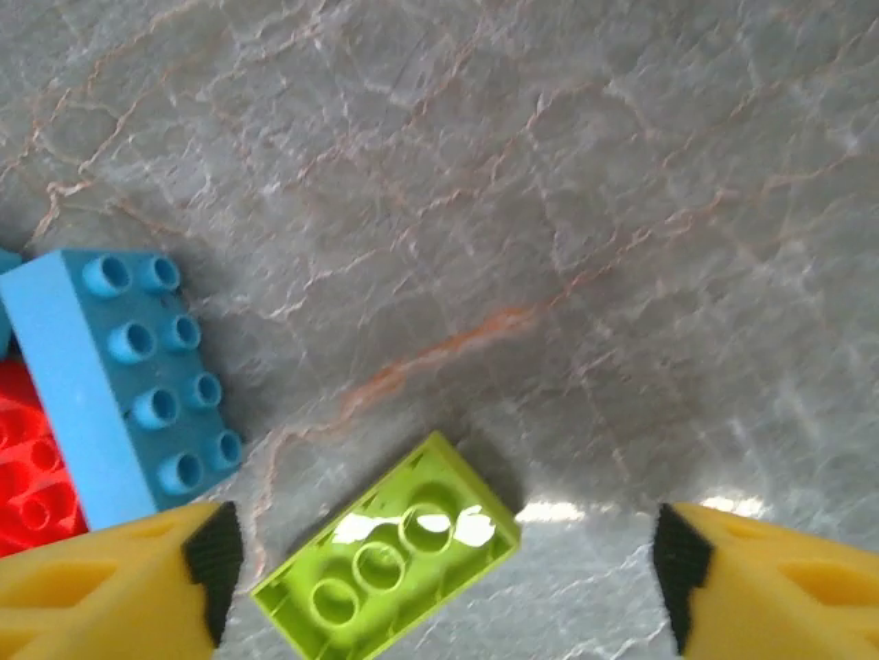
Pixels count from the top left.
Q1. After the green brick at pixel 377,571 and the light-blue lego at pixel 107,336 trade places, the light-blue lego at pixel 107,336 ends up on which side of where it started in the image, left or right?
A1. right

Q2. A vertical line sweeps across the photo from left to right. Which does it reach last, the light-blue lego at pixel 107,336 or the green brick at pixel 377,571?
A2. the green brick

